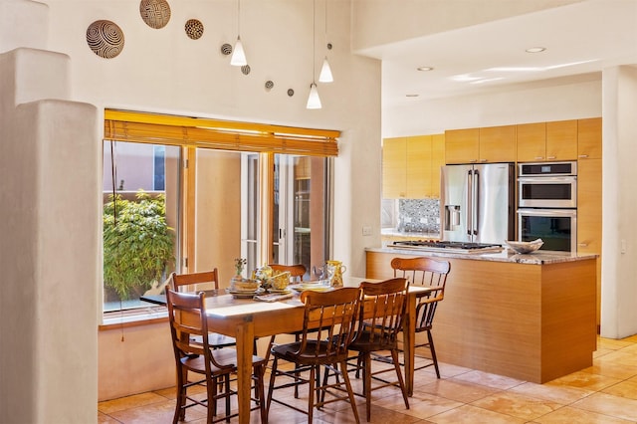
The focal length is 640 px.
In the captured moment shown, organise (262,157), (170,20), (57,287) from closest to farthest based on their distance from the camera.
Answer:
(57,287) → (170,20) → (262,157)

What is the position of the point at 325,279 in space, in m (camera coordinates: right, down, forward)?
(0.05, 0.47, 4.51)

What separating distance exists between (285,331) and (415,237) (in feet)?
16.2

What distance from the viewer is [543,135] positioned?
7082 mm

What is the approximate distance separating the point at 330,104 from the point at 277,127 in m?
0.62

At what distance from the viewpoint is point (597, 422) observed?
4098 mm

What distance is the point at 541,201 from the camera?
707 centimetres

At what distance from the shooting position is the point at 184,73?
15.7 ft

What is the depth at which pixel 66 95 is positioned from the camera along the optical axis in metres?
3.09

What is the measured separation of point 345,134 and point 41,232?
381 cm

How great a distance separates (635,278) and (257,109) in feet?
14.3

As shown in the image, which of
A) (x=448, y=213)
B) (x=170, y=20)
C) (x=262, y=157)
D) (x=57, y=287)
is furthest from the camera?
(x=448, y=213)

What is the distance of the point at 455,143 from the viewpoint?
311 inches

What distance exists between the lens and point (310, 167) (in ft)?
19.9

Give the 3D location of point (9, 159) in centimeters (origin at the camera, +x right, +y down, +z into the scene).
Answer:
(-141, -24, 295)

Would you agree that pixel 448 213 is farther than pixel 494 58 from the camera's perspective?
Yes

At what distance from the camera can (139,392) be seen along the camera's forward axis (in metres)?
4.66

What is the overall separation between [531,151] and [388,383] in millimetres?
3861

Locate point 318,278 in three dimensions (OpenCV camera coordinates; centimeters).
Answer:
(0, 47, 460)

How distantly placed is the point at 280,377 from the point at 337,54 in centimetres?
292

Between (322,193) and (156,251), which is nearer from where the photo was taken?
(156,251)

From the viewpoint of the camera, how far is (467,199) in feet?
25.2

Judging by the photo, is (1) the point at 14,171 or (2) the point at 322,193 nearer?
(1) the point at 14,171
